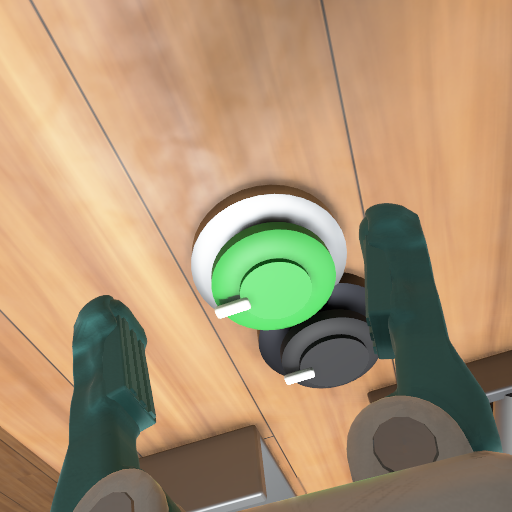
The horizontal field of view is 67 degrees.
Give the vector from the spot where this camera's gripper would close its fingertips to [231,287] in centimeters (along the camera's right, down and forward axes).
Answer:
(-1.1, 1.2, 11.3)

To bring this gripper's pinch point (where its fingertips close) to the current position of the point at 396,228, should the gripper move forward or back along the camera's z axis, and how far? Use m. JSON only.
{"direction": "back", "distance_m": 0.022}

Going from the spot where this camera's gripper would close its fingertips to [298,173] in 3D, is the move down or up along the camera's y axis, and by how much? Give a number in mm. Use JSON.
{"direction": "up", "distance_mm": 58}

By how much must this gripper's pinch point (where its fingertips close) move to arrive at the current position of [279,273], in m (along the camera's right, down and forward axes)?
(0.017, 0.003, 0.106)

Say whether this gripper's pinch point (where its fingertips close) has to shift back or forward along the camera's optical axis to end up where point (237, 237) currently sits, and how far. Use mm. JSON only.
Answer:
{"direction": "forward", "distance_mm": 104}

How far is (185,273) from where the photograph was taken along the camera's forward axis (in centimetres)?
27.3

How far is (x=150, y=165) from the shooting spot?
0.749 feet

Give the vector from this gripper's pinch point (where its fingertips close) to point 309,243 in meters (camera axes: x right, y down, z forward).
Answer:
(0.035, -0.014, 0.103)

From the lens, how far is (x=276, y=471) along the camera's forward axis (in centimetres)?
41.4

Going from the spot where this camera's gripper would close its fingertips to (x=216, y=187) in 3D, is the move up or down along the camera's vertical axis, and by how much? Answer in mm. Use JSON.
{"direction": "up", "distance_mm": 49}

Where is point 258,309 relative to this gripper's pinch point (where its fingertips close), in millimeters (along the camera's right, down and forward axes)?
(5, 26, 119)

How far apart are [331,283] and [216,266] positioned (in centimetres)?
7.3

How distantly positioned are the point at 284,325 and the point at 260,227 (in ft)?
0.24

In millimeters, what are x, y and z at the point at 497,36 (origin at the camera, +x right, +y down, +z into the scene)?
(130, -118, 209)

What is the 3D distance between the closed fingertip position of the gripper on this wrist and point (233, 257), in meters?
0.10

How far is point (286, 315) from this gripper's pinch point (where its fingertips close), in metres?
0.13

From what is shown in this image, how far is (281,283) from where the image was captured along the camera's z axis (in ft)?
0.76

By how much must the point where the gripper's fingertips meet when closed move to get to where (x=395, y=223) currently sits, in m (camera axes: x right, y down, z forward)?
(0.040, -0.015, -0.022)

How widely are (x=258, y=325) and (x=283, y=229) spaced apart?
7.0 cm

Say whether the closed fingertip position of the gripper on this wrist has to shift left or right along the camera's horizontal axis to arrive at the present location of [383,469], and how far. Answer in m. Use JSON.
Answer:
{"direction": "right", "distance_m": 0.022}
